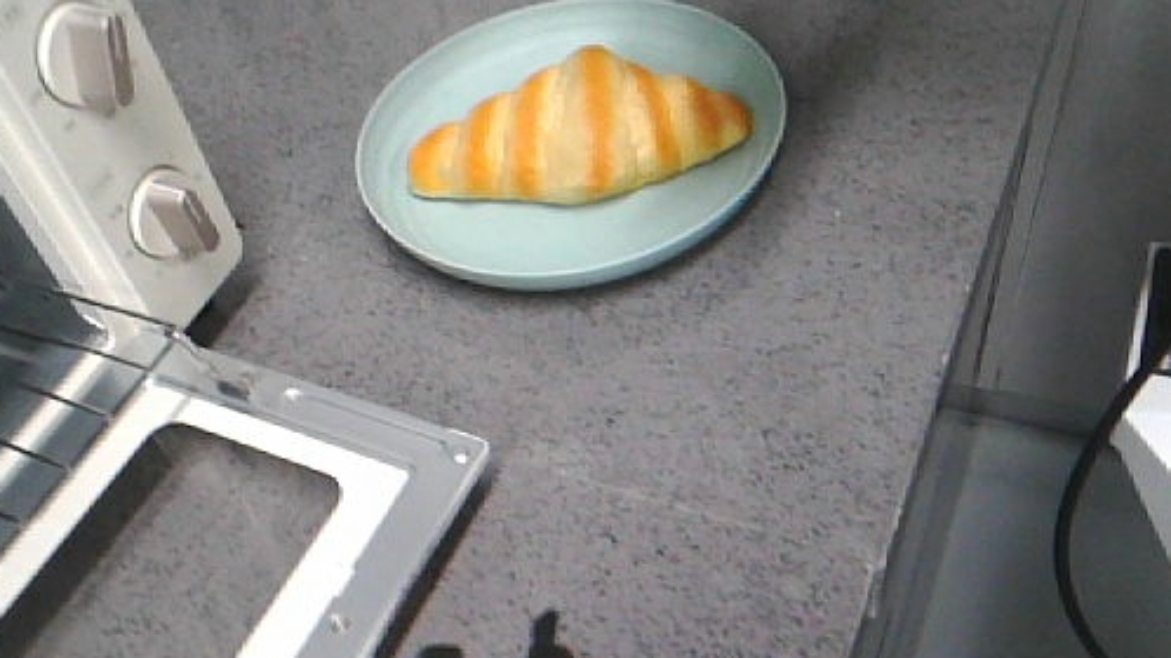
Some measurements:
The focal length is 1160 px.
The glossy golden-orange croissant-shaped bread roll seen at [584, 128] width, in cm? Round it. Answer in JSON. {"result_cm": 6}
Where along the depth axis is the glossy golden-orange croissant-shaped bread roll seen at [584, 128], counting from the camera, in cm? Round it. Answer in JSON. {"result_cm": 51}
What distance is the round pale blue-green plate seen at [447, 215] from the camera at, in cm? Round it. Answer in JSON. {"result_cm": 54}
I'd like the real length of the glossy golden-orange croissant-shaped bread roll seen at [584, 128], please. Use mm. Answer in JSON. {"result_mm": 143}
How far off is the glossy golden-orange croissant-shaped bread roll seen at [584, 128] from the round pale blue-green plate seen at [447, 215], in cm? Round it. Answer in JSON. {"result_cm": 8}
